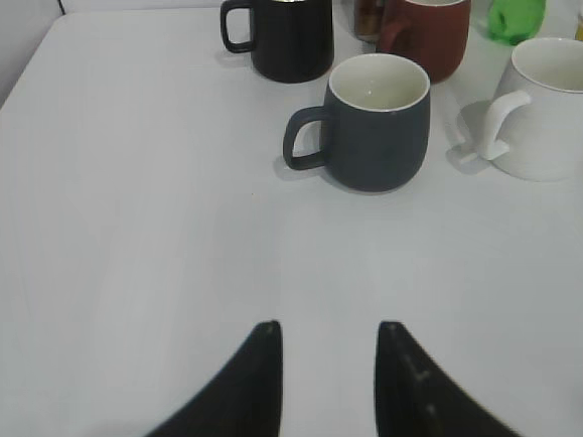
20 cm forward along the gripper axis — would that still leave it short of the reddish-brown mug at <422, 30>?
yes
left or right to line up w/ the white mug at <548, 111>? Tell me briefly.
The white mug at <548, 111>? right.
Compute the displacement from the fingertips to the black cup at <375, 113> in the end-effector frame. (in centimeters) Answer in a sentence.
The fingertips need to go 3.8 cm to the right, 2.1 cm up and 25.4 cm forward.
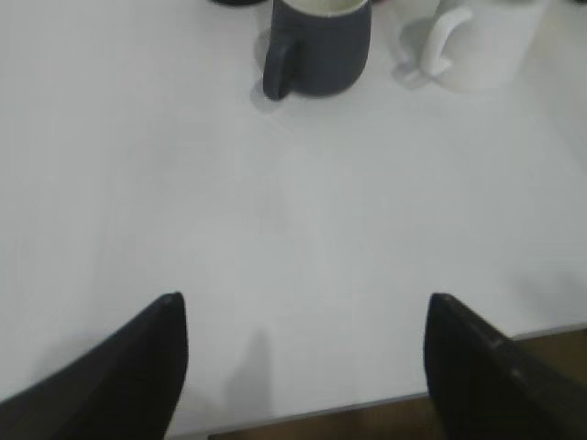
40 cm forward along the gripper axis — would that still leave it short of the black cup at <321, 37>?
no
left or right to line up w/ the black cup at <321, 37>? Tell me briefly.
The black cup at <321, 37>? right.
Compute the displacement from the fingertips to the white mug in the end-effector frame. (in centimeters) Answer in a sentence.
The fingertips need to go 14.9 cm to the right, 6.6 cm up and 29.8 cm forward.
